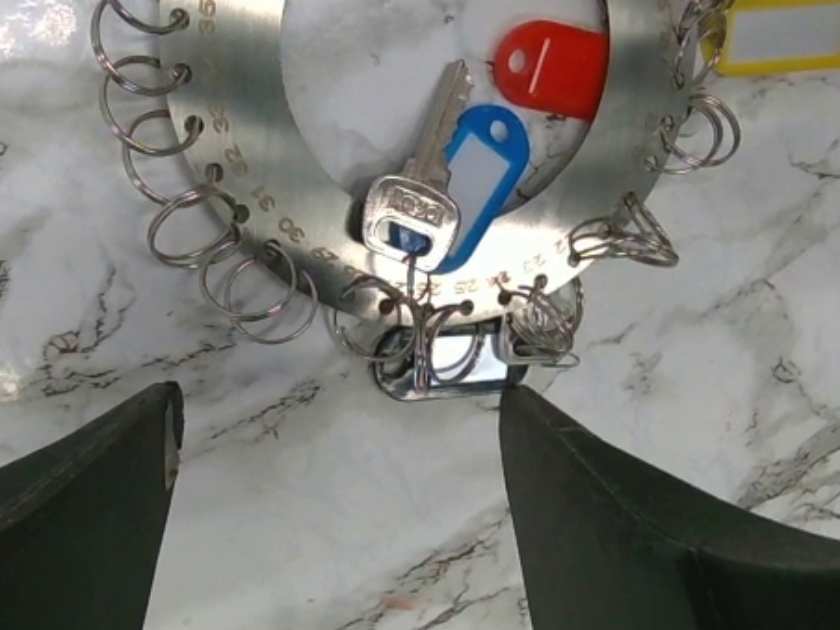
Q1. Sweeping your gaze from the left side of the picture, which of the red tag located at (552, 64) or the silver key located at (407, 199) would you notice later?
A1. the red tag

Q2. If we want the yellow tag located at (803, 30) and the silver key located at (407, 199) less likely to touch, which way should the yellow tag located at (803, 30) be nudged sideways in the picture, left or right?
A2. right

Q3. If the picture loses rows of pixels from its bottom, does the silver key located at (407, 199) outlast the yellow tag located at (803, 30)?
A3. no

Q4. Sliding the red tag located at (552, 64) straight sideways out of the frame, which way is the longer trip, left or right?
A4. left

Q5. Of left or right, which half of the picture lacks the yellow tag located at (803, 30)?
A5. left

